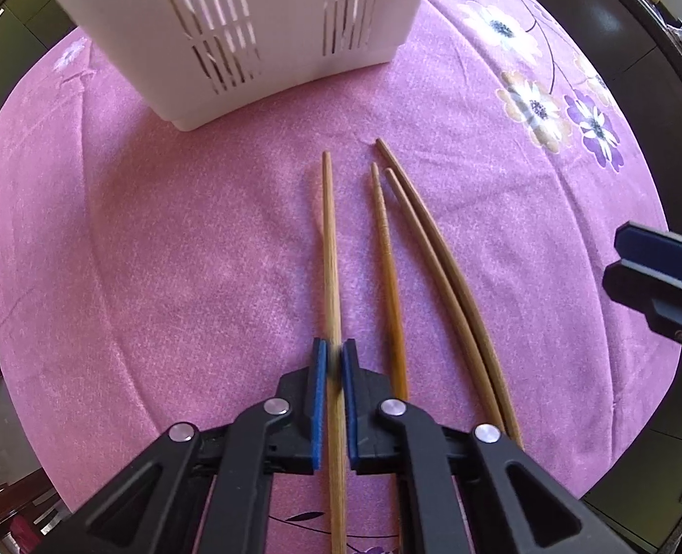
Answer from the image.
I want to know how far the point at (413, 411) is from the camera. 0.077 meters
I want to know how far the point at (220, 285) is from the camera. 0.127 meters
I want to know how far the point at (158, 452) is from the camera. 0.054 meters
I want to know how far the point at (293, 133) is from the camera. 0.134 meters
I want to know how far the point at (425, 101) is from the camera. 0.139 meters
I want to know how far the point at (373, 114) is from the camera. 0.137 meters
